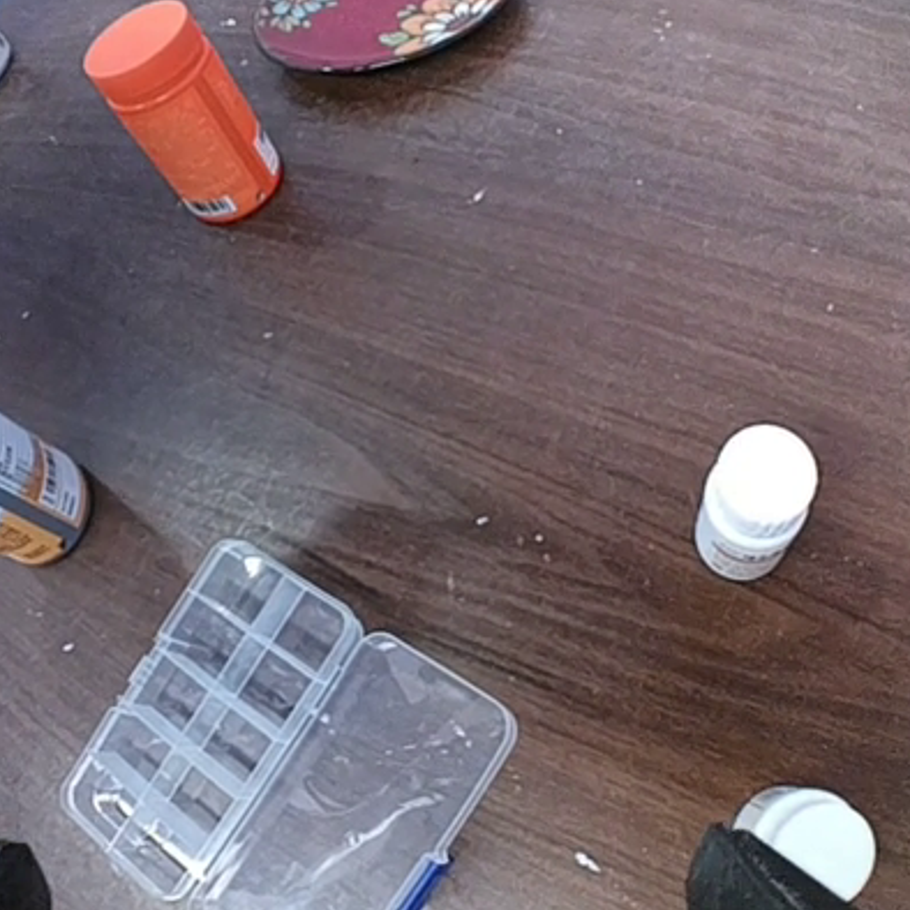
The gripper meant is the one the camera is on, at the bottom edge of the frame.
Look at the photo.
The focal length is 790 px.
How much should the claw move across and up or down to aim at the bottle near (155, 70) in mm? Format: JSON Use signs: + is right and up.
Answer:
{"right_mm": -85, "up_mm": 125}
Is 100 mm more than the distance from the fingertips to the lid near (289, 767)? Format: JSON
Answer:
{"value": false}
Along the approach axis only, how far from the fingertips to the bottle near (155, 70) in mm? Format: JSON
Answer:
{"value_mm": 267}
